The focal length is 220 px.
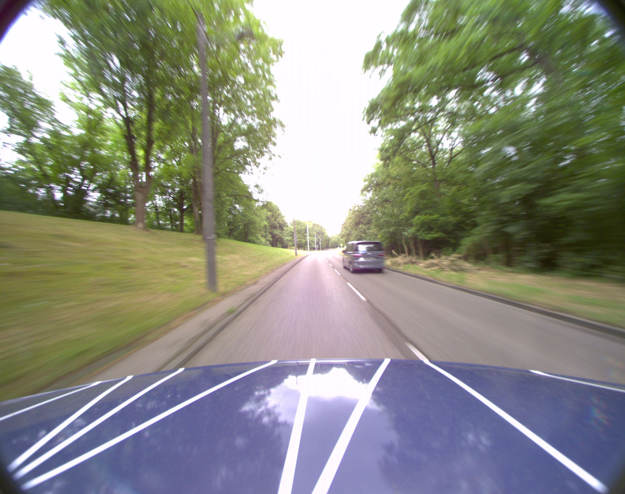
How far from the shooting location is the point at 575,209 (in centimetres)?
698

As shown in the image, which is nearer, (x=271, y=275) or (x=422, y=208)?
(x=271, y=275)

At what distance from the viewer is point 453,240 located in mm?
14828

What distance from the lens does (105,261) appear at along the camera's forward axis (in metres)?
7.47

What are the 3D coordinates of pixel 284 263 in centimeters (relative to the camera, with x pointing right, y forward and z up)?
(-296, 2198, -137)

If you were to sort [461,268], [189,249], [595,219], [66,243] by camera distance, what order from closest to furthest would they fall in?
[595,219]
[66,243]
[461,268]
[189,249]

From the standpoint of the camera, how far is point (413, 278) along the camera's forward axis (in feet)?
34.2

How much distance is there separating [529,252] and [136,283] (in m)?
15.1

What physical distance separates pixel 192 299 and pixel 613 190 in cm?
1213

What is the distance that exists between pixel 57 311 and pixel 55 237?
5.68 m

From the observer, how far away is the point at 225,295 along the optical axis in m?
7.69

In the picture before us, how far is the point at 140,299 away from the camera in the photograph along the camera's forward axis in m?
5.67

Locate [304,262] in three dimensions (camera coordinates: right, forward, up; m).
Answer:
(-1.07, 25.79, -1.48)

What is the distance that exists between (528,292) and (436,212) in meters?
11.3

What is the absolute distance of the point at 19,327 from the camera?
3561mm

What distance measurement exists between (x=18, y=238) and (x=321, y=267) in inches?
604

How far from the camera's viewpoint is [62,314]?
4.21 meters

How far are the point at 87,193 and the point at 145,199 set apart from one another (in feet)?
32.0

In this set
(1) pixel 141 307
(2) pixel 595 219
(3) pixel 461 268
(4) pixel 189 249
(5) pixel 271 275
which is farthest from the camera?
(4) pixel 189 249

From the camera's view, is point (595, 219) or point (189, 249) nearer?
point (595, 219)

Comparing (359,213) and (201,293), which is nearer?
(201,293)

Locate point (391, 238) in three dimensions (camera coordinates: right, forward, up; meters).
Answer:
(8.55, 24.26, 1.24)

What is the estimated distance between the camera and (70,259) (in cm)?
672
